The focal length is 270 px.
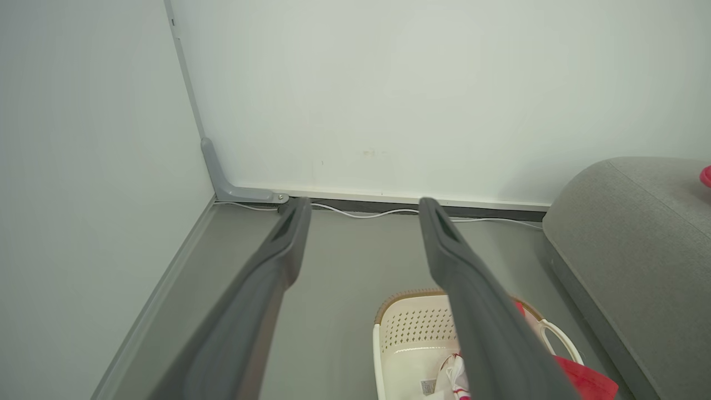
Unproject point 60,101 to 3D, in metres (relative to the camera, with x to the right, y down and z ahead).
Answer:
(-0.335, -0.104, 0.290)

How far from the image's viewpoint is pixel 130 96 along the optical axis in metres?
0.397

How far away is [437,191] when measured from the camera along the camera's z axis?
0.745 m

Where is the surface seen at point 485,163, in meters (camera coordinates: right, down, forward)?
(0.340, -0.075, 0.694)

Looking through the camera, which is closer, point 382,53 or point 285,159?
point 382,53

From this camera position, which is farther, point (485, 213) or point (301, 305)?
point (485, 213)

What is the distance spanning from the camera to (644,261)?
40.5 cm

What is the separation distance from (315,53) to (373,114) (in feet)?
0.577

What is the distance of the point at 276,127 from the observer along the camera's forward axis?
626 mm

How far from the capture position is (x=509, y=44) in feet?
1.727

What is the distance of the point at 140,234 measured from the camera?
432 mm

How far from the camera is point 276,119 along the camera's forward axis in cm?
61.4

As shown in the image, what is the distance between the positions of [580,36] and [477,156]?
31.0cm

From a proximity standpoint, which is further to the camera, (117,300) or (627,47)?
(627,47)

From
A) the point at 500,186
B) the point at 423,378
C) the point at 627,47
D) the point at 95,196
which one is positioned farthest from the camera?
the point at 500,186

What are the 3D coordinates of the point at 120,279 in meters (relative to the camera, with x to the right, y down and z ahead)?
(-0.347, 0.129, 0.390)

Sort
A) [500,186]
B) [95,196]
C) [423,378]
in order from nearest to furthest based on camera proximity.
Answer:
[95,196] → [423,378] → [500,186]

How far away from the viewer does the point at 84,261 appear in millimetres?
331

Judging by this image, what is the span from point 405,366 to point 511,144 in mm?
553

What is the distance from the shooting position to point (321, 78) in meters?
0.563

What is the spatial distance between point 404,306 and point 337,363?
0.513 feet

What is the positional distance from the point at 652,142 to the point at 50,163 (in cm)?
116.4

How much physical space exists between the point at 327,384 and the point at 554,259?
0.555 metres
